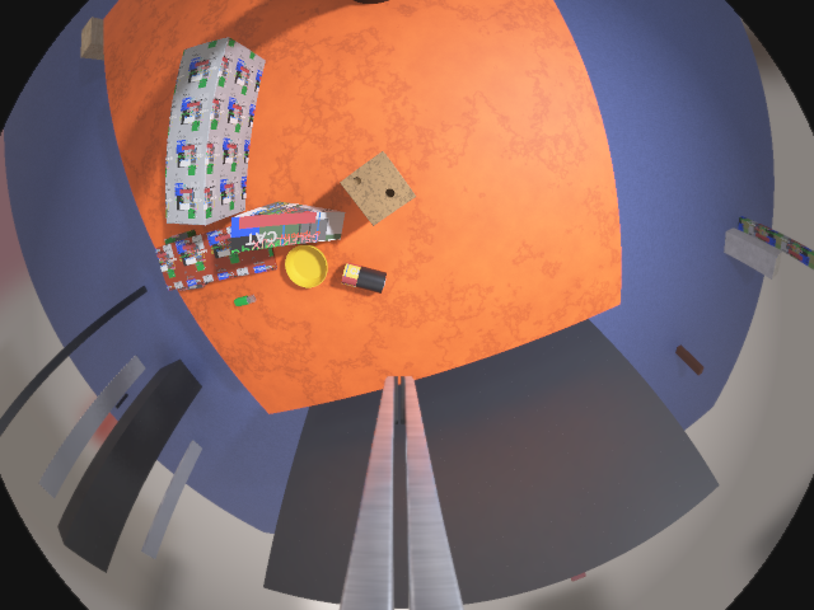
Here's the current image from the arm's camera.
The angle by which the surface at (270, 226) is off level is 51°.
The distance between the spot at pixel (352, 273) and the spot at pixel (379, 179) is 14.5 cm.
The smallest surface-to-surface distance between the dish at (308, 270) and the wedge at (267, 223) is 1.1 cm.
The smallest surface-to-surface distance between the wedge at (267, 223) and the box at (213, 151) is 5.7 cm.
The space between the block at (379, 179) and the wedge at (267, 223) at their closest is 3.5 cm.
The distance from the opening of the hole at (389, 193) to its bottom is 1.6 cm.
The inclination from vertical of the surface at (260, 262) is 82°.
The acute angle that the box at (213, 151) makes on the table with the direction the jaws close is 80°.
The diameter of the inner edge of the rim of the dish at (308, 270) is 6.5 cm.
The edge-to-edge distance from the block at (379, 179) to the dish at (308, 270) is 9.4 cm.
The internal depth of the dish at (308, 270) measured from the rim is 1.8 cm.
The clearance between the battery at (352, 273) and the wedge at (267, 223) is 3.6 cm.
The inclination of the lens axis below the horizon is 62°.
